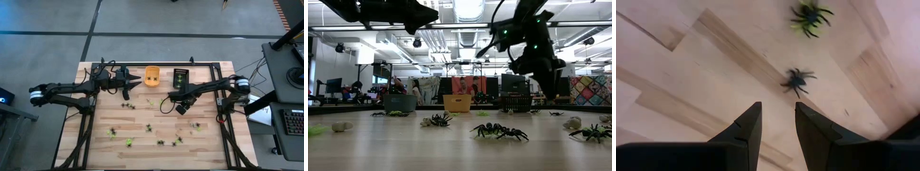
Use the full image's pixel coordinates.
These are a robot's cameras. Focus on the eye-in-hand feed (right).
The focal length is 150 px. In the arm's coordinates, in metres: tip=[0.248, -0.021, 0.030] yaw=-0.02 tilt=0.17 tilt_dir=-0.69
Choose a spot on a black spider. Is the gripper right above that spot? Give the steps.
Black spider: at (798, 81)
Spot straight below the gripper: (772, 83)
Error right in the picture ≈ 0.026 m
Error up in the picture ≈ 0.001 m
Picture right, in the arm's axes = (cos(yaw), sin(yaw)) = (cos(-0.02), sin(-0.02)) = (1.000, -0.020)
Picture up, in the arm's axes = (-sin(yaw), cos(yaw)) = (0.020, 1.000)
Move = error right · picture right + error up · picture up = 0.026 · (1.000, -0.020) + 0.001 · (0.020, 1.000) = (0.026, 0.000) m
Goal = tip + move = (0.248, -0.021) + (0.026, 0.000) = (0.274, -0.021) m
Length of the move = √(0.026² + 0.000²) = 0.026 m
Lined up (within 0.02 m)? 0.026 ≥ 0.02, so no
